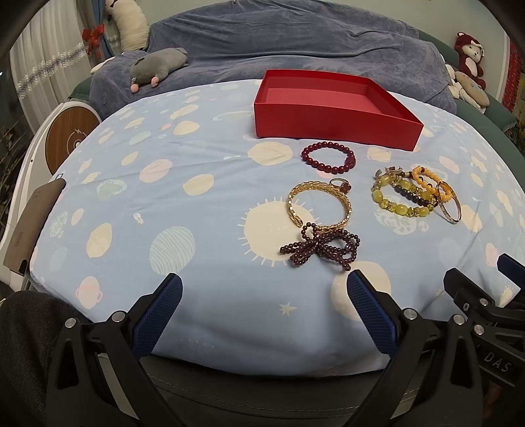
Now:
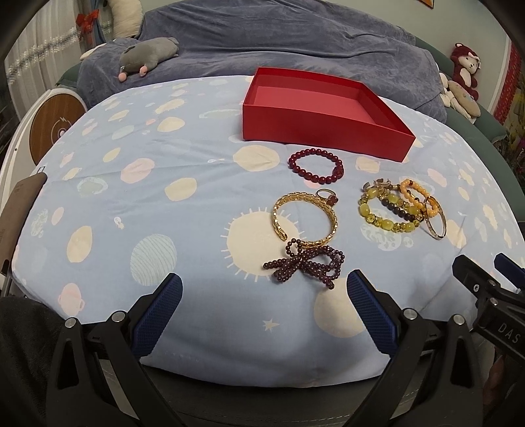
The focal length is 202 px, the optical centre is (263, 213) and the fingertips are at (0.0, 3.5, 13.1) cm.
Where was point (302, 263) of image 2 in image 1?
[318, 246]
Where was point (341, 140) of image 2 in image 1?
[351, 133]
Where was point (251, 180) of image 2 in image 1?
[266, 173]
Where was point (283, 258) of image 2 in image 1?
[299, 242]
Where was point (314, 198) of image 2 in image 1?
[327, 186]
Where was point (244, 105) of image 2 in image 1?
[255, 104]
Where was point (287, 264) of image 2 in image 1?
[303, 247]
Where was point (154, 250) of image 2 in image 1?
[173, 241]
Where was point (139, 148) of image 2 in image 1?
[156, 150]
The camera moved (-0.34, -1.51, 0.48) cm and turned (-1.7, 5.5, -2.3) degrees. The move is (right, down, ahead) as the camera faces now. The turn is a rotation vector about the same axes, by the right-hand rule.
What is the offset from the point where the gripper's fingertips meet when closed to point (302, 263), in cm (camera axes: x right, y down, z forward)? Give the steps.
Match in image 1: (318, 246)
Lens distortion: small
Without the rotation = (318, 246) rotated by (1.7, -5.5, 2.3) degrees = (296, 241)
Shift in y = 241 - 263 = -22 px
Pixels from centre = 241 - 213 = 28 px
Depth = (focal length · move down - pixels from centre · move ahead) / shift = (202 · (-1.51) - 28 · 0.48) / (-22) = (-305.02 - 13.44) / (-22) = -318.46 / (-22) = 14.5 cm
Right of the camera = (x - centre x) · depth / focal length = (302 - 263) · 14.5 / 202 = 2.8 cm
Down from the camera = (y - centre y) · depth / focal length = (263 - 213) · 14.5 / 202 = 3.6 cm
From the fingertips = (right, down, depth) - fingertips = (2.8, 3.6, 14.5) - (0.0, 3.5, 13.1) = (2.8, 0.1, 1.4) cm
Would closing now pinch that exact spot? maybe
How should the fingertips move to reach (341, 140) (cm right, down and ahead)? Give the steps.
Match in image 1: (351, 133)
Lens distortion: too large to triangulate
Depth by eye ≈ 23.6 cm
Right of the camera ≈ 10.1 cm
Down from the camera ≈ -9.4 cm
From the fingertips = (right, down, depth) - fingertips = (10.1, -9.4, 23.6) - (0.0, 3.5, 13.1) = (10.1, -12.9, 10.5) cm
Would closing now pinch that exact spot? no
